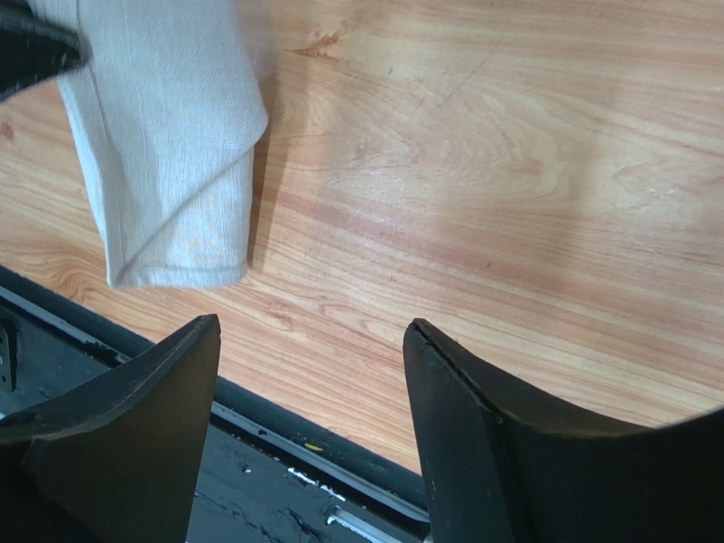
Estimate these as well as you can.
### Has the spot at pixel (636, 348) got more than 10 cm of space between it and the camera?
Yes

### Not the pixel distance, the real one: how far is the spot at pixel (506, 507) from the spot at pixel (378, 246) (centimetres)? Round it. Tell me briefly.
~18 cm

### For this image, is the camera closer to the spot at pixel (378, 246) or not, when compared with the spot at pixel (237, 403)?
Yes

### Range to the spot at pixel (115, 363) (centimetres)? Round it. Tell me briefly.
35 cm.

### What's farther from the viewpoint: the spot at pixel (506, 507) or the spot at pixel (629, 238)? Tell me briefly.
Probably the spot at pixel (629, 238).

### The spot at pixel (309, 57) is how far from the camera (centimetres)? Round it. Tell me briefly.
I'd say 23 cm.

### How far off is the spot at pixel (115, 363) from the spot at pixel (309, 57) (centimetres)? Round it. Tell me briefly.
roughly 27 cm

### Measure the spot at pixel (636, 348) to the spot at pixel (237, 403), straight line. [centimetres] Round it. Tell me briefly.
Around 23 cm, point to point.

